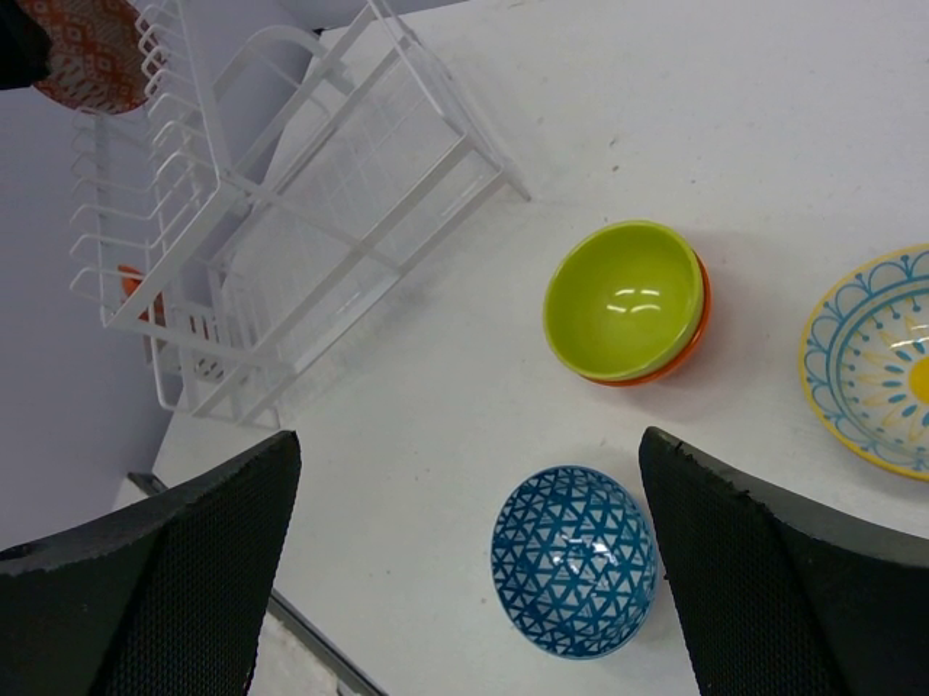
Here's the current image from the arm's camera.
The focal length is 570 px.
The horizontal offset in the image from the tool tip to the orange-red bowl near (685, 354) is 13.1 centimeters right.
In the gripper's forward direction, the gap from the tips to the leaf-patterned bowl near (865, 334) measures 13.0 centimeters.
In this image, the lime-green bowl near (624, 297) sits on the gripper's right.
